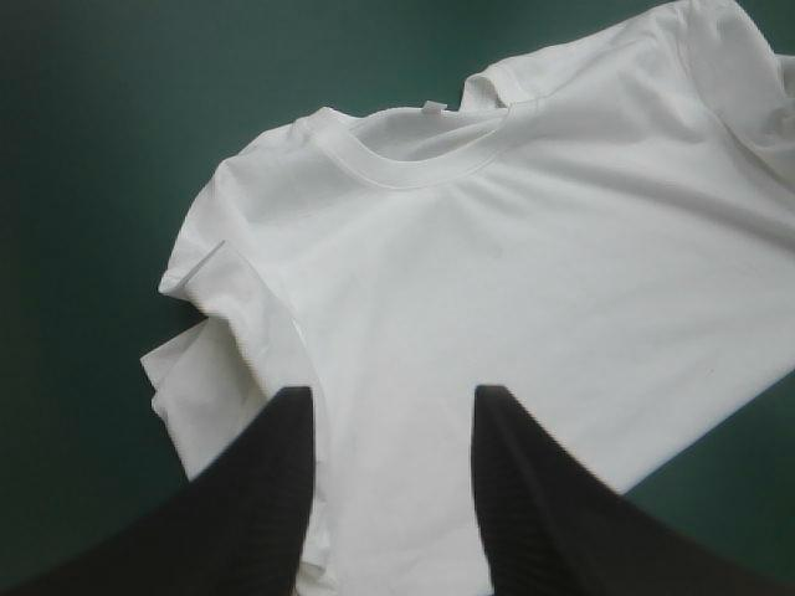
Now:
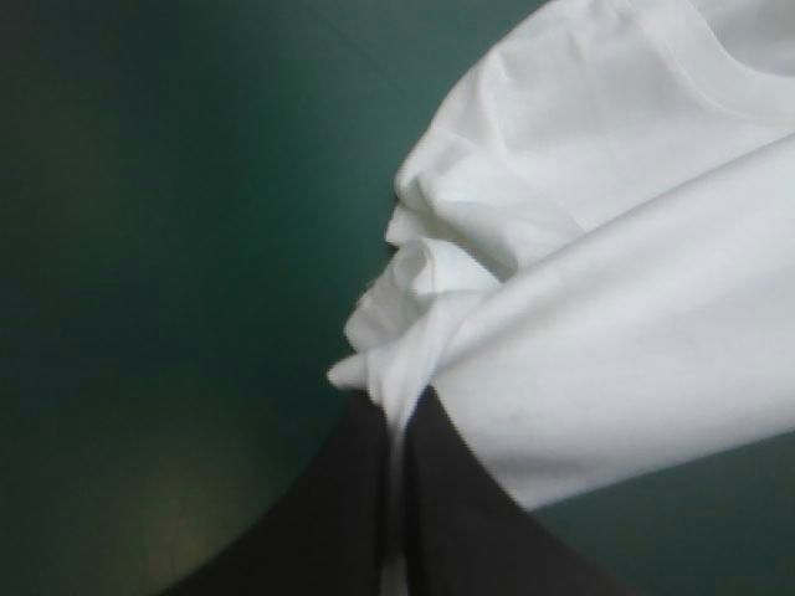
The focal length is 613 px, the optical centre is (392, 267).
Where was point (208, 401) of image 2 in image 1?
[86, 518]
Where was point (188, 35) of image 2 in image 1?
[49, 238]
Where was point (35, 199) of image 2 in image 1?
out of view
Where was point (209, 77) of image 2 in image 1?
[68, 268]
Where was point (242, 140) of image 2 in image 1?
[99, 312]
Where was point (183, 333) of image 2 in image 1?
[61, 468]
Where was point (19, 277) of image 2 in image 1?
out of view
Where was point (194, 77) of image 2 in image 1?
[56, 269]
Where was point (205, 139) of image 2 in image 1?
[69, 315]
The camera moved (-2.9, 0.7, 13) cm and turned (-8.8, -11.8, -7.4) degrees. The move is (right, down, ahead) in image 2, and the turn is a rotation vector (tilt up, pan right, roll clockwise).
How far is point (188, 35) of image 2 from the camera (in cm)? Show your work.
Match in image 1: (49, 238)
Lens distortion: small
With the camera's turn undone = (49, 238) rotated by (8.8, 11.8, 7.4) degrees = (205, 115)
Disparity in y = 115 - 35 = 80 px
Pixels from centre = 115 - 267 = -152 px
Depth = (focal length · move down - pixels from centre · move ahead) / disparity = (613 · 0.7 - (-152) · 13) / 80 = (429.1 - (-1976)) / 80 = 2405.1 / 80 = 30.1 cm
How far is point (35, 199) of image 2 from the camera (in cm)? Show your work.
Match in image 1: out of view, so can't triangulate
Depth by eye ≈ 29.5 cm
